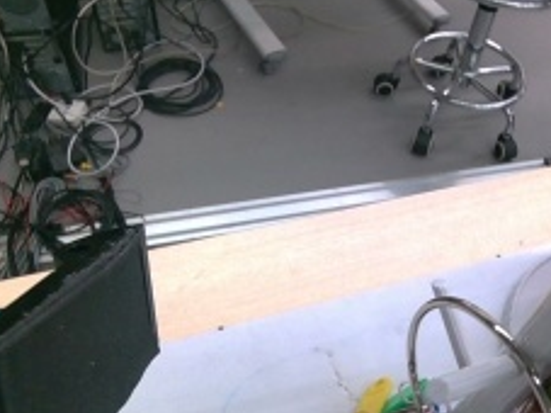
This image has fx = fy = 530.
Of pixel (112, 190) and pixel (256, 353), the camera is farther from pixel (112, 190).
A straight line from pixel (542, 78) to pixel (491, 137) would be 36 cm long.
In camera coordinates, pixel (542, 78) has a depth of 155 cm.
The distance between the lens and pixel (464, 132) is 139 cm.
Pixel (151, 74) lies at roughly 150 cm from the camera.
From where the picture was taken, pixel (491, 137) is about 138 cm away.
